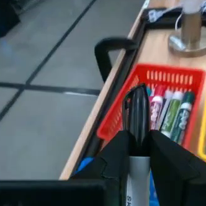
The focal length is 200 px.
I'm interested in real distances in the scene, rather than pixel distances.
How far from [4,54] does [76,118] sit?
66.78 inches

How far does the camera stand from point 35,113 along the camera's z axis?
5.575 ft

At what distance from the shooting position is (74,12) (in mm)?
3035

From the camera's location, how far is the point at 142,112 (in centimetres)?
10.0

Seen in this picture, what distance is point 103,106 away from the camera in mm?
347

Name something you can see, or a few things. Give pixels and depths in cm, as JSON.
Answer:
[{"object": "red bin", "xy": [166, 79], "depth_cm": 32.3}, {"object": "black clamp", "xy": [107, 51], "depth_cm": 44.9}]

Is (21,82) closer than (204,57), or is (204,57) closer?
(204,57)

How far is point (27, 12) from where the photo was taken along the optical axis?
3531 mm

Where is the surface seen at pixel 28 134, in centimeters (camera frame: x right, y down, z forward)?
(-55.6, 24.0, 156.0)

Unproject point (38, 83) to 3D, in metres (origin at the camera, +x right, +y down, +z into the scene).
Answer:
(-0.617, -0.188, 1.999)

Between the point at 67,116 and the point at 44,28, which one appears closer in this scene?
the point at 67,116

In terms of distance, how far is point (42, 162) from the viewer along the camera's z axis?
4.432 feet

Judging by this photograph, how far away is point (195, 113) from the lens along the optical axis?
0.238 m

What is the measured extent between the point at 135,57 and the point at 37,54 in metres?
2.207

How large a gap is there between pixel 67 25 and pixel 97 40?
2.408 feet

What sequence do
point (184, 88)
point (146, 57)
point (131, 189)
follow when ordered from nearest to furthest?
point (131, 189), point (184, 88), point (146, 57)

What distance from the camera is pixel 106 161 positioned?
0.231 feet

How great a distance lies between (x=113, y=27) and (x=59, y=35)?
713 mm
